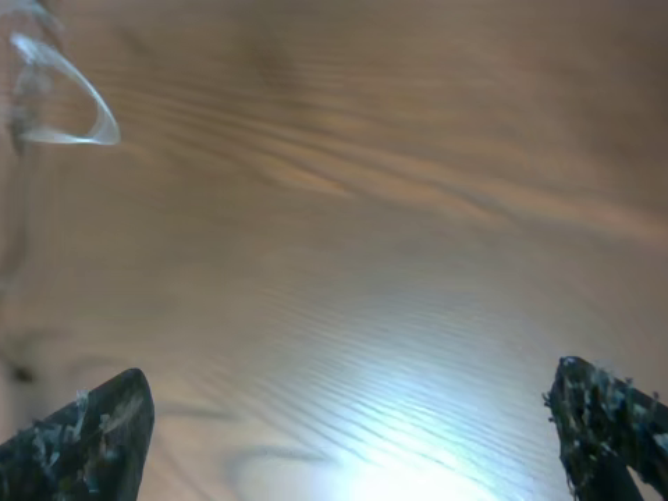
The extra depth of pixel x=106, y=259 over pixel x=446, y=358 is 16.0 cm.
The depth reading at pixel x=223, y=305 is 36.5 cm.
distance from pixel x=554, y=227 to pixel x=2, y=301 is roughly 57.9 cm
